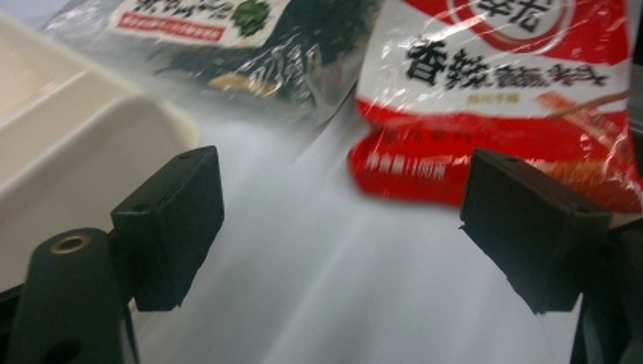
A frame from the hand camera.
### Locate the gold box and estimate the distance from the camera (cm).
I can't spot any gold box.

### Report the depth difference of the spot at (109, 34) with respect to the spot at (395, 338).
by 9 cm

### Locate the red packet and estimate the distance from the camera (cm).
(501, 84), 19 cm

